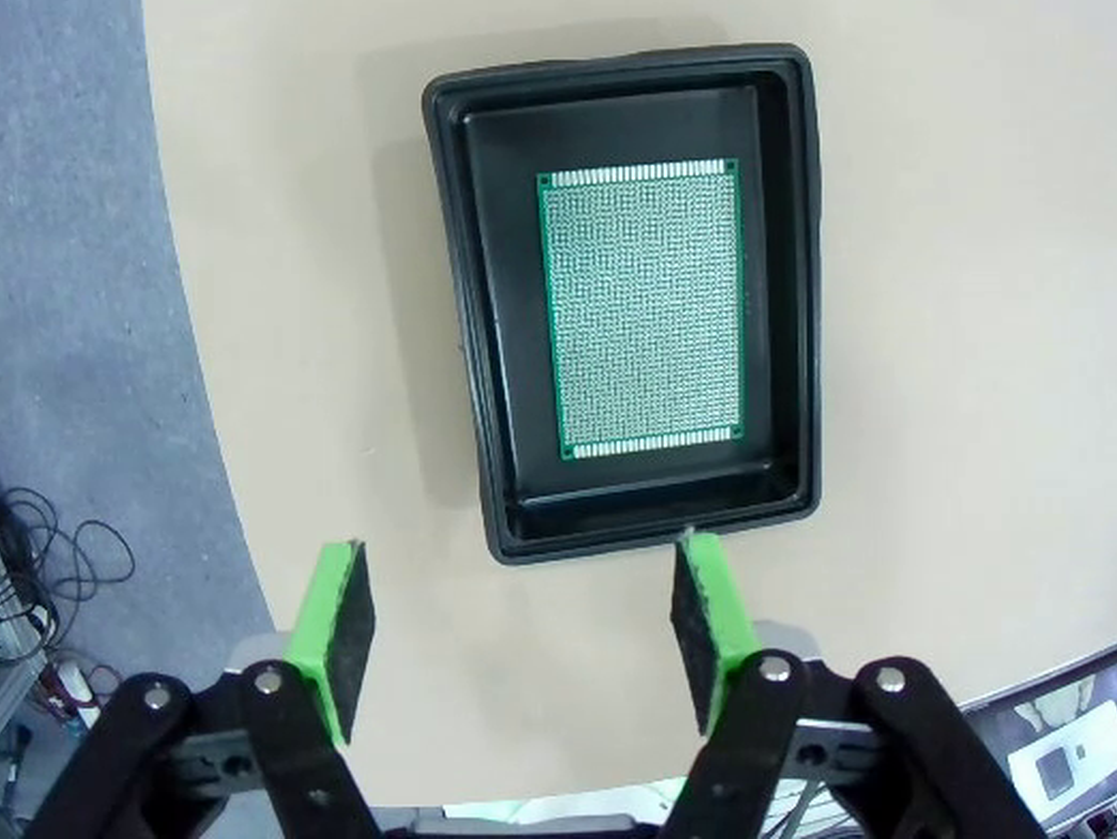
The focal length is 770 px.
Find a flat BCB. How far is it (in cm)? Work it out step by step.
Position in the image: (645, 307)
Opposite edges: (636, 166), (660, 448)
Span in pixels = √((660 − 636)² + (448 − 166)²) = 283 px
Real span ≈ 11.8 cm
Depth = focal length × real span / span in pixels = 770 × 11.8 / 283 = 32.1 cm
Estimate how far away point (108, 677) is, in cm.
139.3
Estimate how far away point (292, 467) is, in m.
0.320
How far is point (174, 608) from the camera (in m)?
1.338
